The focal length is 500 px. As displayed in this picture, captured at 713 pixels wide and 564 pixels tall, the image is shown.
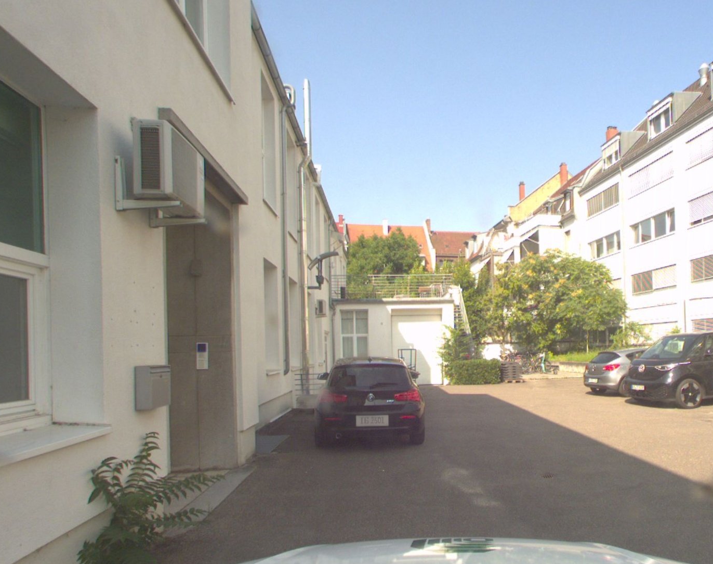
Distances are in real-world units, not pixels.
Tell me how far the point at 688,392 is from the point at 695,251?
53.6 feet

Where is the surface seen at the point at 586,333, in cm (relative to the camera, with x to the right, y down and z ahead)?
(1524, 322, 3112)

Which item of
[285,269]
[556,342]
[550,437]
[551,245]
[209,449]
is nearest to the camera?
[209,449]

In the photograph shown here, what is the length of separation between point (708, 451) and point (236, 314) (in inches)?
269

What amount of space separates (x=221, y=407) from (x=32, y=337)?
11.2 ft

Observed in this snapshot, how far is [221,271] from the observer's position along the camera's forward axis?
701 cm

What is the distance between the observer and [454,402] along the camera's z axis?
13.9 metres

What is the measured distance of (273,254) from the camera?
12.2m

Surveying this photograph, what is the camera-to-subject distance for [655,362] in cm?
1144

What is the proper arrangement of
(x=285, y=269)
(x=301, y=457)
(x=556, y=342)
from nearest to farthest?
1. (x=301, y=457)
2. (x=285, y=269)
3. (x=556, y=342)

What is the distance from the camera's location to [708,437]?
23.8 ft

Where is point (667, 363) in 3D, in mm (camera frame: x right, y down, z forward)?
(7623, 1911, 11135)

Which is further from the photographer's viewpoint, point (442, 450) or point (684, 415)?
point (684, 415)

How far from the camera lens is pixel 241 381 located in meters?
6.94

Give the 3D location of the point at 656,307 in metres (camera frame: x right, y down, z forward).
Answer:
(17.16, 1.26, 26.44)

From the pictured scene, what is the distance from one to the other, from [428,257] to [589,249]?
3483cm

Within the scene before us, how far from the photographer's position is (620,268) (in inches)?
1193

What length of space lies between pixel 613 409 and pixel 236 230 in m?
9.51

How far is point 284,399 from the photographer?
12.7m

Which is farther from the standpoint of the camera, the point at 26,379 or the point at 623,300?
the point at 623,300

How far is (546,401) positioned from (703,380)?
4.06m

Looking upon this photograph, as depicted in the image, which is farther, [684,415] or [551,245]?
[551,245]

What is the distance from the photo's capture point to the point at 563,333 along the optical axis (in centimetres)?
2893
